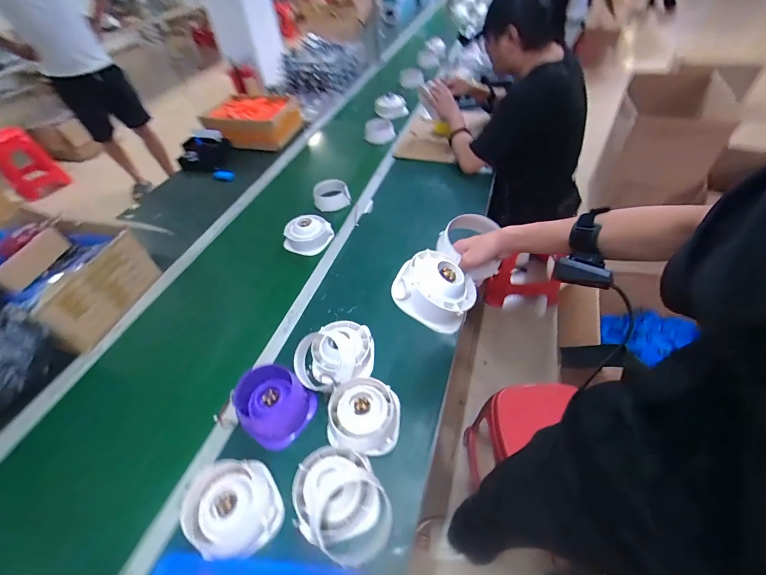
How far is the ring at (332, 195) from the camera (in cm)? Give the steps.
Opposite edges: (312, 195), (350, 195)
Actual span ≈ 13.4 cm
Span in the image = 350 - 312 = 38 px
Focal length ≈ 350 px
Depth = focal length · actual span / span in the image = 350 · 13.4 / 38 = 123.4 cm
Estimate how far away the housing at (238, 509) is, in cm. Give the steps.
Opposite edges: (180, 511), (284, 511)
Actual span ≈ 17.0 cm
Span in the image = 284 - 180 = 104 px
Depth = focal length · actual span / span in the image = 350 · 17.0 / 104 = 57.2 cm
